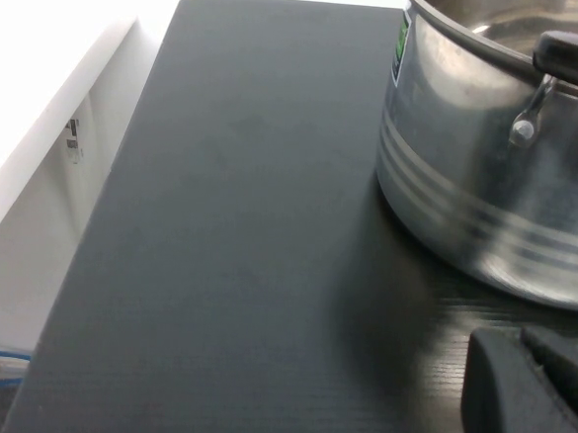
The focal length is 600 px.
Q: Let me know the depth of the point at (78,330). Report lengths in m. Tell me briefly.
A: The estimated depth of the point at (78,330) from the camera is 0.257 metres.
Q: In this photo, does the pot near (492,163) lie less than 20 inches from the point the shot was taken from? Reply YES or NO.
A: YES
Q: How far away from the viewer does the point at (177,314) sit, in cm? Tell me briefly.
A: The depth of the point at (177,314) is 27.1 centimetres.
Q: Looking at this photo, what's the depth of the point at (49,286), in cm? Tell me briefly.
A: The distance from the camera to the point at (49,286) is 78.0 centimetres.
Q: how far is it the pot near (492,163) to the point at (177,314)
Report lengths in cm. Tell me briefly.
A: A string stretched from the pot near (492,163) to the point at (177,314) would measure 15.6 centimetres.
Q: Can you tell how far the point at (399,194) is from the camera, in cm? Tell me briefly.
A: In this image, the depth of the point at (399,194) is roughly 33.2 centimetres.
